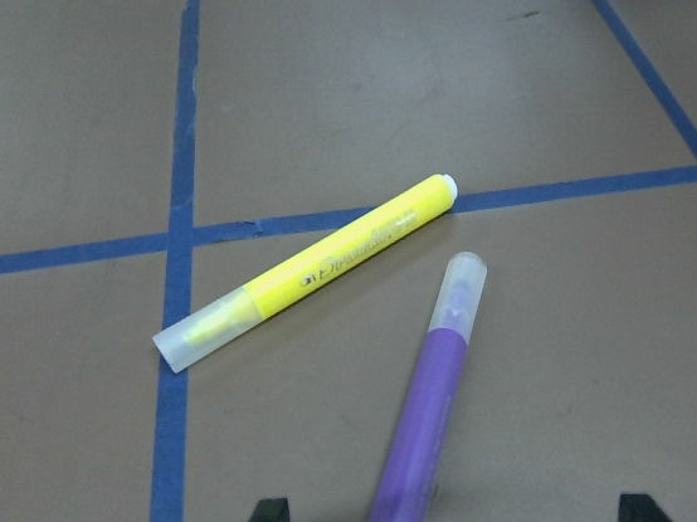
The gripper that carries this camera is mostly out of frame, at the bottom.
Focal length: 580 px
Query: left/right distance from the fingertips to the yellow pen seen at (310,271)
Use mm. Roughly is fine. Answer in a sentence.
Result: The lateral shift required before the jaws line up with the yellow pen seen at (310,271) is 48mm left.
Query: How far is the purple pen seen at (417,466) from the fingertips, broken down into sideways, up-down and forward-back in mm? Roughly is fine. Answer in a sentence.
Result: The gripper-frame move from the fingertips to the purple pen seen at (417,466) is 9mm left, 6mm up and 19mm forward.
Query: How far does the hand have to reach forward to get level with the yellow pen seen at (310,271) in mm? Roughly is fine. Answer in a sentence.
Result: Only counting the approach direction, the yellow pen seen at (310,271) is forward of the fingertip plane by 61mm.
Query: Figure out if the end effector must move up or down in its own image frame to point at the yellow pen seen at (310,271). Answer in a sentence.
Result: Going by the hand-eye camera, the hand must shift toward the yellow pen seen at (310,271) up.
